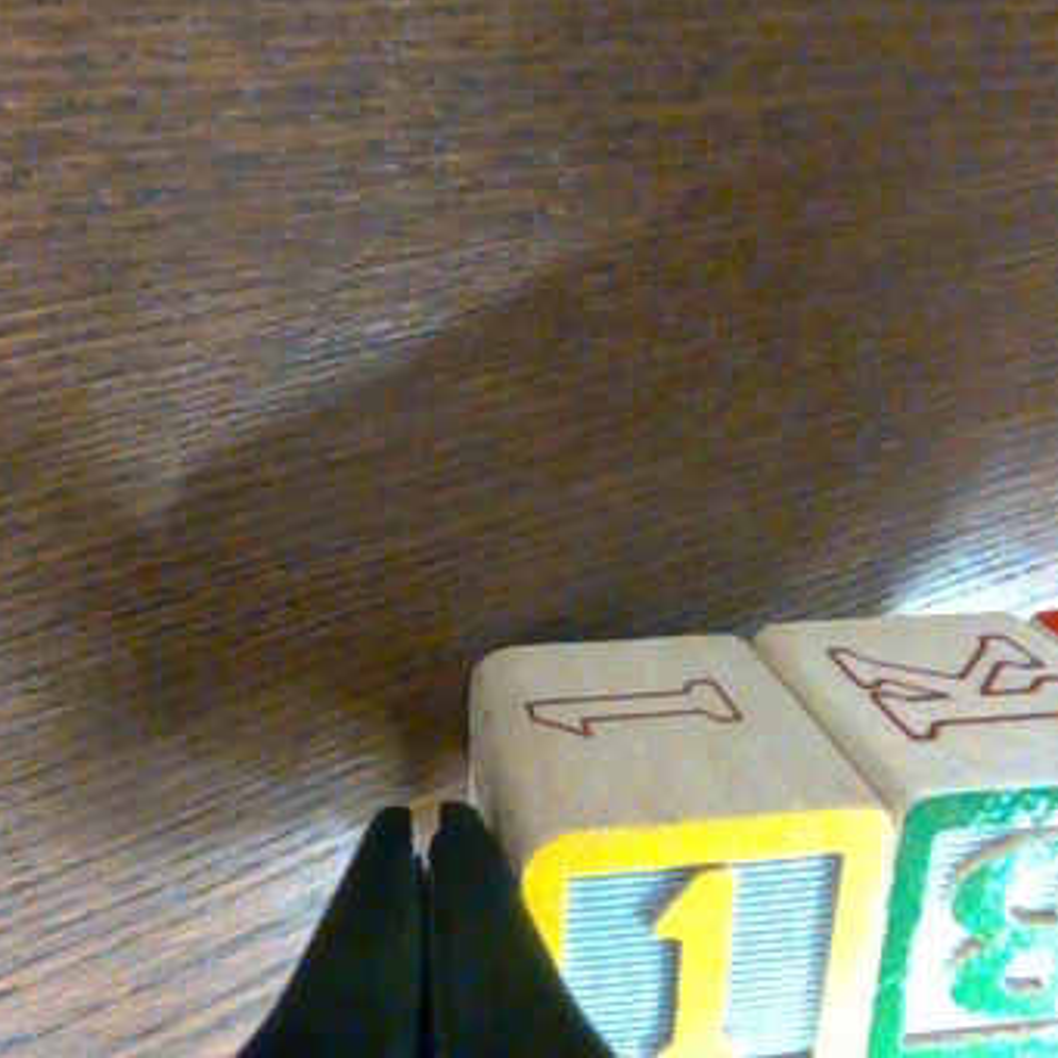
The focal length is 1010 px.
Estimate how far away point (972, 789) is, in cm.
8.1
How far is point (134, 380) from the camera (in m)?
0.084
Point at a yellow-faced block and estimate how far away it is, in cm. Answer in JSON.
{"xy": [677, 808], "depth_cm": 8.1}
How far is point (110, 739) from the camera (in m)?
0.092
